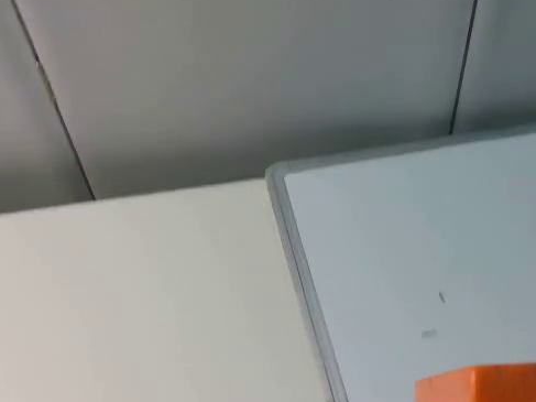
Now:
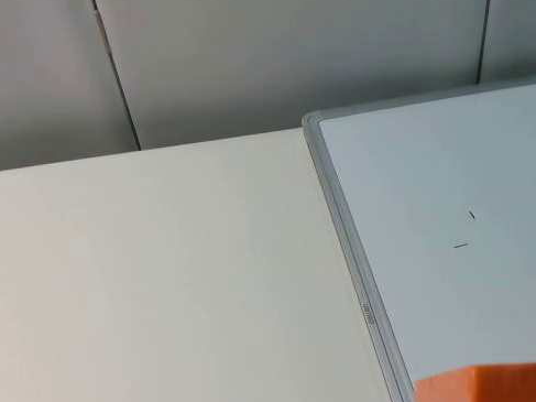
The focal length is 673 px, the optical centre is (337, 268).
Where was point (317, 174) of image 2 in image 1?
[281, 239]
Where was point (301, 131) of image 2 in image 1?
[264, 184]
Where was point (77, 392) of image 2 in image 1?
out of view
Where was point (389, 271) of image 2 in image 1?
[355, 363]
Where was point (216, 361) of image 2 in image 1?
out of view
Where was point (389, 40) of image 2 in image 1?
[359, 88]
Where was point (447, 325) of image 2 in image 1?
out of view
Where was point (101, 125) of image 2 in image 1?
[49, 172]
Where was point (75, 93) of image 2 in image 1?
[18, 141]
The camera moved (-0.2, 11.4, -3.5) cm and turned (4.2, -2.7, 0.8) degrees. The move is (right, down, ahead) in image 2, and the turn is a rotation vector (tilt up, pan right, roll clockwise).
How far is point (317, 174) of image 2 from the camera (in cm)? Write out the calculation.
In image 1: (281, 239)
Lens distortion: small
Without the rotation = (281, 239) rotated by (-4.2, 2.7, -0.8) degrees = (313, 289)
Shift in y = 289 - 174 = 115 px
Pixels from centre = 289 - 268 = 21 px
Depth = (focal length * move down - pixels from centre * move ahead) / shift = (673 * 11.4 - 21 * (-3.5)) / 115 = (7672.2 - (-73.5)) / 115 = 7745.7 / 115 = 67.4 cm
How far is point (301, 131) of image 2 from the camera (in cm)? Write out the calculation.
In image 1: (264, 184)
Lens distortion: small
Without the rotation = (264, 184) rotated by (-4.2, 2.7, -0.8) degrees = (296, 235)
Shift in y = 235 - 131 = 104 px
Pixels from centre = 235 - 268 = -33 px
Depth = (focal length * move down - pixels from centre * move ahead) / shift = (673 * 11.4 - (-33) * (-3.5)) / 104 = (7672.2 - 115.5) / 104 = 7556.7 / 104 = 72.7 cm
